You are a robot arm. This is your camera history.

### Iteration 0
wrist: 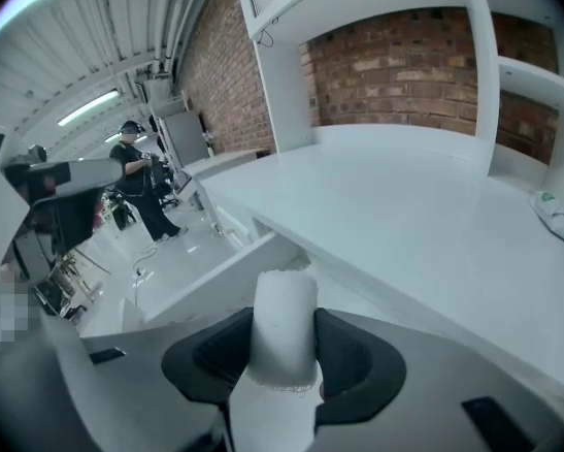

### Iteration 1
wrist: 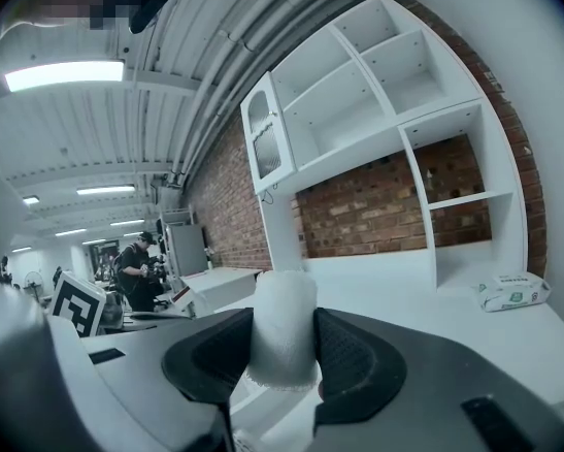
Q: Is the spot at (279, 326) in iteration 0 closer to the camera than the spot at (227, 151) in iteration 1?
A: yes
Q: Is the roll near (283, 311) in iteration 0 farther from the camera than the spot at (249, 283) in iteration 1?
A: no
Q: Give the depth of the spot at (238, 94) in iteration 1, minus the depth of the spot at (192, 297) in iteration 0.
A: 1.221m
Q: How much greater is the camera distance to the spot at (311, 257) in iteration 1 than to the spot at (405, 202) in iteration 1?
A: 0.423m
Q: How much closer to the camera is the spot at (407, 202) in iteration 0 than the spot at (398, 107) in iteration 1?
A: 0.318m
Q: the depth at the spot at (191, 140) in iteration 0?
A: 1.997m
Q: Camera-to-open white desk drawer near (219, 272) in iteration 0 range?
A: 0.210m
